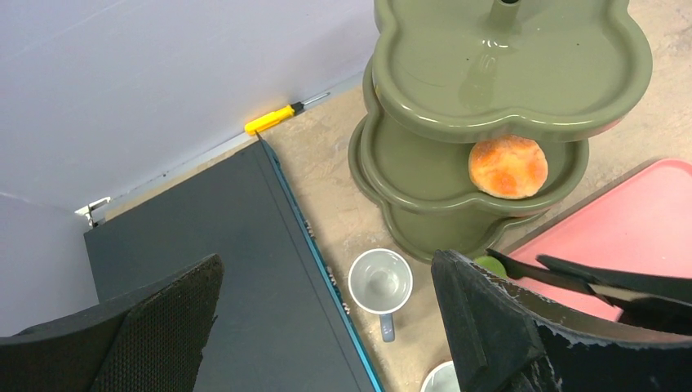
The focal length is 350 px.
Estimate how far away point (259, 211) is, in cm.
46.3
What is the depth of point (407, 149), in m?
0.36
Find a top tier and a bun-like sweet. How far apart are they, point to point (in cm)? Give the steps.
Top tier: at (530, 69), depth ≈ 24.3 cm
Bun-like sweet: at (507, 163), depth ≈ 30.4 cm
Difference across the image ≈ 6.1 cm
Depth difference = 30.4 − 24.3 = 6.1 cm
Total distance = √(difference across the image² + depth difference²) = √(6.1² + 6.1²) = 8.6 cm
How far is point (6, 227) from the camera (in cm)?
45.3
